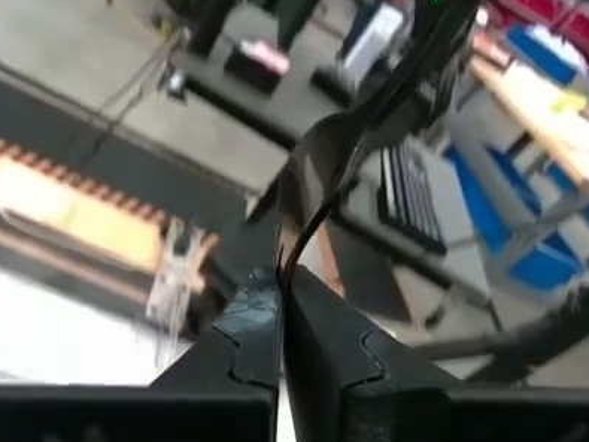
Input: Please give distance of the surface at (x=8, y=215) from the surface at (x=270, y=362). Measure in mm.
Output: They're about 607 mm apart.
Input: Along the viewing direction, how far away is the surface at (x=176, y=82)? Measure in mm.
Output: 936 mm or so.
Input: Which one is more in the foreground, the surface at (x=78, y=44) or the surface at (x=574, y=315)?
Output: The surface at (x=574, y=315) sits closer.
